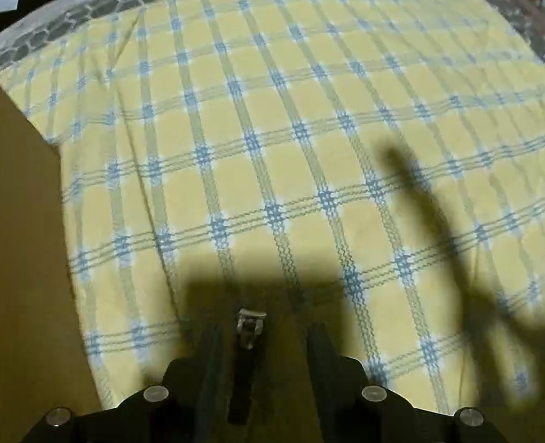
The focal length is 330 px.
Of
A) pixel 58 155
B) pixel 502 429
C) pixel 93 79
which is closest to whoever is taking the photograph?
pixel 502 429

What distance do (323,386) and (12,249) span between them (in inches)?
5.13

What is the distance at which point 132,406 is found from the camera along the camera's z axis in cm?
6.7

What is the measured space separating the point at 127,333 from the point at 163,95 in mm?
149

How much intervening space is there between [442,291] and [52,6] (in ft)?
1.59

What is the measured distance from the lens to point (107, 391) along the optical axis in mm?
132

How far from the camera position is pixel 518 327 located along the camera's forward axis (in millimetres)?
144

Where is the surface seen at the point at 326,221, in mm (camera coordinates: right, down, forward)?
(28, 0, 167)

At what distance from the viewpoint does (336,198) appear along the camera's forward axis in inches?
6.76

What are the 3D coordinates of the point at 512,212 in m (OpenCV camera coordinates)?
(0.152, -0.009, 0.168)

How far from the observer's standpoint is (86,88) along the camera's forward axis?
0.20 metres

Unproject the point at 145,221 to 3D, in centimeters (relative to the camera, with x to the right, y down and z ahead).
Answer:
(-6.6, -0.1, 16.4)

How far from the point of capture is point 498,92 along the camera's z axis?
0.20m

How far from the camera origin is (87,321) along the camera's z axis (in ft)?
0.48

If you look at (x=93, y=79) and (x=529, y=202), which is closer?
(x=529, y=202)

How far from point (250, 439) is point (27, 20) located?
488mm

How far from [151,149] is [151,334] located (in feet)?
0.35

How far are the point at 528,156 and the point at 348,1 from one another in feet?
0.64

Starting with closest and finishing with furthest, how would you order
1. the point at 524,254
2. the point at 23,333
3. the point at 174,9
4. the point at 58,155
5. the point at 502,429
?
the point at 23,333, the point at 502,429, the point at 524,254, the point at 58,155, the point at 174,9

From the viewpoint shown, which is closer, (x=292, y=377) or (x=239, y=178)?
(x=292, y=377)

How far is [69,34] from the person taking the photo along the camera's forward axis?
9.33 inches

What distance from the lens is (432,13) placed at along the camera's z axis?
24.0 centimetres

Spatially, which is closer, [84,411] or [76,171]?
[84,411]
